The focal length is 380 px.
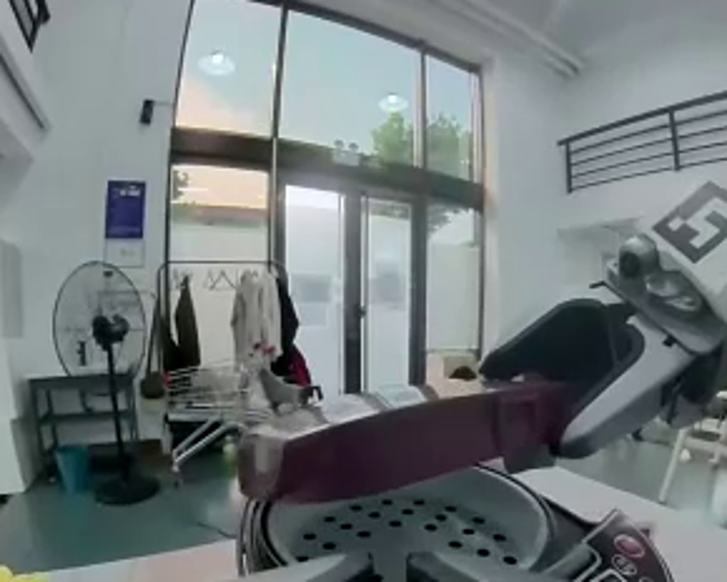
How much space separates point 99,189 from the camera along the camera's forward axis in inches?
105.91

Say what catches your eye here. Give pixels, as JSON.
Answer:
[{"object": "lifted lid", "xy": [399, 445]}, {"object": "perforated inner plate", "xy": [404, 535]}]

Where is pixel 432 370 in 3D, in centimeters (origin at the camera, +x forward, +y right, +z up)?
(404.7, 75.8, -85.9)

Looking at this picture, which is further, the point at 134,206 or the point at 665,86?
the point at 665,86

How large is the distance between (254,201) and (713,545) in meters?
3.713

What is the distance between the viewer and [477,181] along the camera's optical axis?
4.813 metres

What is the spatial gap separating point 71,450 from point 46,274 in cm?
131.5

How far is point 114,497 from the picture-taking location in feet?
6.162

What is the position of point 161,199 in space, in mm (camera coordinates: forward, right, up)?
(2911, -1603, 774)

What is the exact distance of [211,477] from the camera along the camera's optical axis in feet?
7.561

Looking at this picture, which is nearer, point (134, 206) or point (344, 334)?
point (134, 206)

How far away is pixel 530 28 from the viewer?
172.38 inches

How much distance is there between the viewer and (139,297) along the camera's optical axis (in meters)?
2.748

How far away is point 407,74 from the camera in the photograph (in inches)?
174.92

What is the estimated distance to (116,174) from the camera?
2759 mm

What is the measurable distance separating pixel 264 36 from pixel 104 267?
9.077ft

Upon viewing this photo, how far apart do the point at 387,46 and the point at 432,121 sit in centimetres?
105.8
